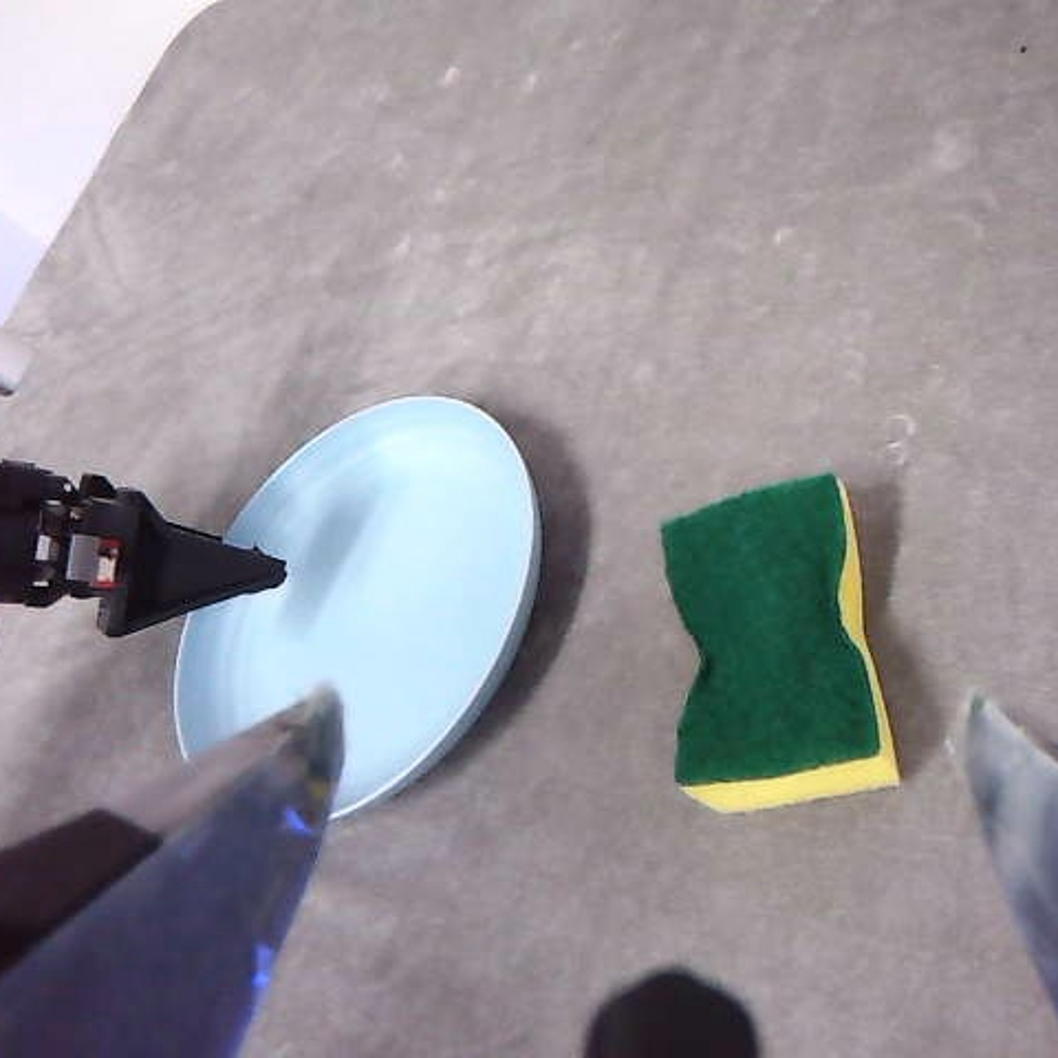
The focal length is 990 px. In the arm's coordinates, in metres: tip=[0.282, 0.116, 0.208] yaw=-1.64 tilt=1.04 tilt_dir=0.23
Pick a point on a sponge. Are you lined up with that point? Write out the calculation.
Sponge: pixel (783, 726)
Spot straight below the gripper: (961, 979)
Offset right in the picture ≈ -0.035 m
Offset up in the picture ≈ 0.067 m
Picture right, in the arm's axes = (cos(yaw), sin(yaw)) = (cos(-1.64), sin(-1.64)) = (-0.069, -0.998)
Picture up, in the arm's axes = (-sin(yaw), cos(yaw)) = (0.998, -0.069)
Move = offset right × picture right + offset up × picture up = -0.035 × (-0.069, -0.998) + 0.067 × (0.998, -0.069) = (0.069, 0.030) m
Target = tip + move = (0.282, 0.116) + (0.069, 0.030) = (0.351, 0.146) m
Length of the move = √(0.069² + 0.030²) = 0.075 m
Lined up (within 0.02 m)? 0.075 ≥ 0.02, so no
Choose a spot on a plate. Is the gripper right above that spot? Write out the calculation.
Plate: pixel (402, 519)
Spot straight below the gripper: (961, 979)
Offset right in the picture ≈ -0.227 m
Offset up in the picture ≈ 0.216 m
Picture right, in the arm's axes = (cos(yaw), sin(yaw)) = (cos(-1.64), sin(-1.64)) = (-0.069, -0.998)
Picture up, in the arm's axes = (-sin(yaw), cos(yaw)) = (0.998, -0.069)
Move = offset right × picture right + offset up × picture up = -0.227 × (-0.069, -0.998) + 0.216 × (0.998, -0.069) = (0.231, 0.212) m
Target = tip + move = (0.282, 0.116) + (0.231, 0.212) = (0.513, 0.328) m
Length of the move = √(0.231² + 0.212²) = 0.314 m
Lined up (within 0.02 m)? 0.314 ≥ 0.02, so no
